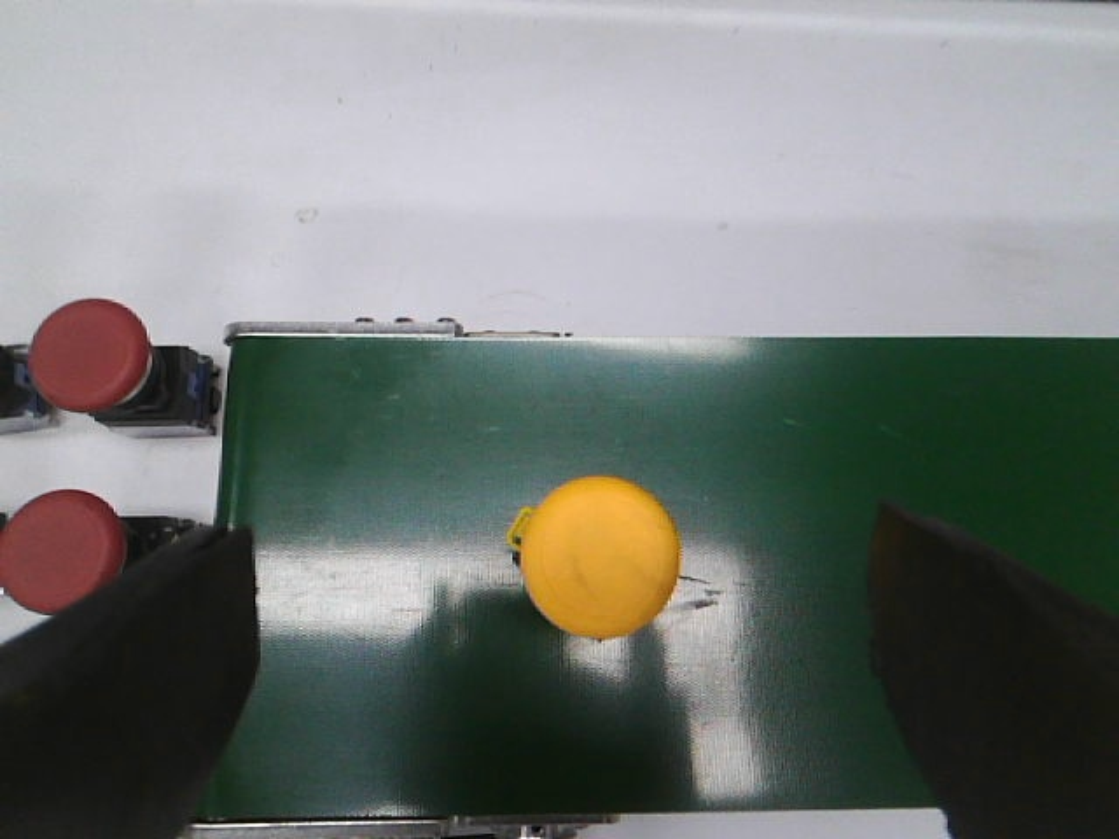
Do you know how wide the yellow button at (x=600, y=540) is? 0.03 meters
How far do you reckon the yellow button at (x=600, y=540) is from the dark red button at (x=91, y=350)? 0.19 meters
What distance is the yellow button at (x=600, y=540) from the camera at? 0.17 meters
